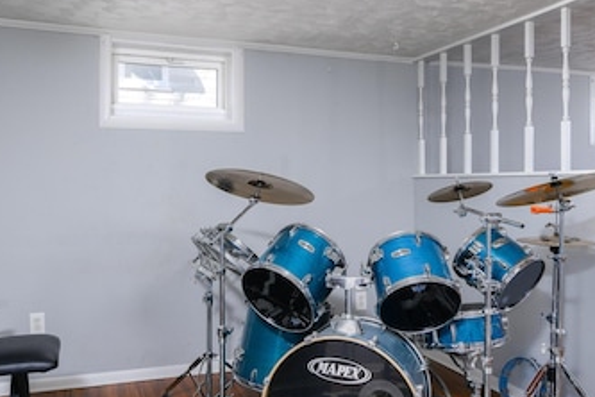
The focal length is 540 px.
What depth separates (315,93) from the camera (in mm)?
3836

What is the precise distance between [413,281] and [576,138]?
11.1 feet

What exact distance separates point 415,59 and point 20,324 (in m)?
3.22

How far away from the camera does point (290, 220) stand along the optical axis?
3.72m

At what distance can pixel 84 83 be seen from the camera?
10.7 ft

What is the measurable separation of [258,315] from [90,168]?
1.49 m

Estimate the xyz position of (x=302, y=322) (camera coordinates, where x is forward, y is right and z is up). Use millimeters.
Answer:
(2383, 20, -546)

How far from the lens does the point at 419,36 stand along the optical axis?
138 inches

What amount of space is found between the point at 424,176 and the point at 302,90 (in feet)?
3.57

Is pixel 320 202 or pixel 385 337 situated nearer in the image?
pixel 385 337

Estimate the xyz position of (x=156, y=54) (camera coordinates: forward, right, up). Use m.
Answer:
(3.47, -0.92, 0.93)

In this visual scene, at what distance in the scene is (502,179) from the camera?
3249 millimetres

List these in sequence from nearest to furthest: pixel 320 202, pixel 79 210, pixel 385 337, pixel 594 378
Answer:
pixel 385 337 → pixel 594 378 → pixel 79 210 → pixel 320 202

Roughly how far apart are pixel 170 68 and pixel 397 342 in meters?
2.36

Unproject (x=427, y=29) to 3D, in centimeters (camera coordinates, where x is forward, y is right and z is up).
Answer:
(336, 80, 104)

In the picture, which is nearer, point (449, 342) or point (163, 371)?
point (449, 342)

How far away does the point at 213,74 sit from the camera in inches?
145

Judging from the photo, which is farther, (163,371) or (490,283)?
(163,371)

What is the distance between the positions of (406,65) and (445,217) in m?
1.20

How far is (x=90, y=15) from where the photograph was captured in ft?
9.83

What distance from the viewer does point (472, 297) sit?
3514 mm

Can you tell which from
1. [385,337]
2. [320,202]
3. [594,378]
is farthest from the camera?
[320,202]

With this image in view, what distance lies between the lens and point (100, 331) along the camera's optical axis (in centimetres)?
329
